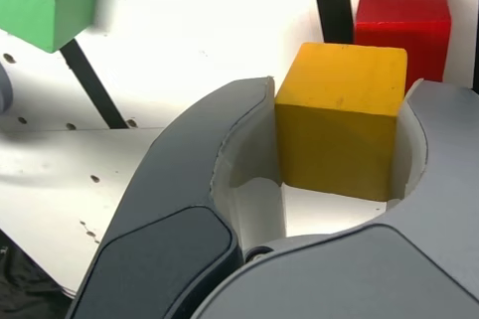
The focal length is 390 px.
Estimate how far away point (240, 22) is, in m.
0.227
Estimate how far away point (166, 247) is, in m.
0.069
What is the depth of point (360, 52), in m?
0.128
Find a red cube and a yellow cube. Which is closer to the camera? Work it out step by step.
Red cube: at (408, 18), depth ≈ 16.1 cm
Yellow cube: at (340, 161), depth ≈ 11.5 cm
Comparison: 11.5 < 16.1
Answer: yellow cube
